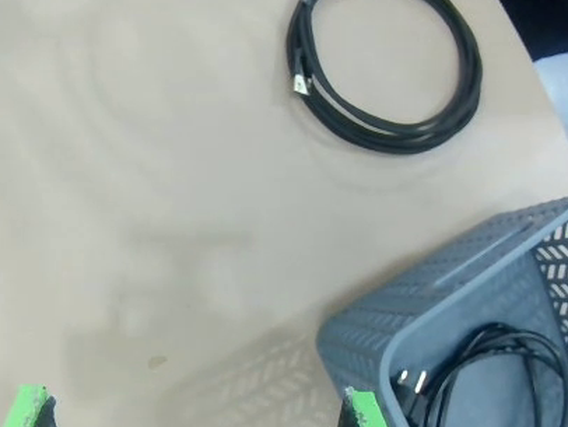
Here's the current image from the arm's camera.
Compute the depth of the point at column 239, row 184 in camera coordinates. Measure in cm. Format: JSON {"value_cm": 34.3}
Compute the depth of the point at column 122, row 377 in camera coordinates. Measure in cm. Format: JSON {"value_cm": 30.9}
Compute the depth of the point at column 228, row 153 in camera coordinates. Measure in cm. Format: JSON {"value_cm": 34.3}
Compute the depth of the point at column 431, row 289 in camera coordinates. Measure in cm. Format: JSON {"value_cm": 27.9}
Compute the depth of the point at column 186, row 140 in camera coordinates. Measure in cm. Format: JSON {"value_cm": 33.7}
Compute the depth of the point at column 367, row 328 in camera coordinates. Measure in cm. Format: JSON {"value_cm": 28.2}
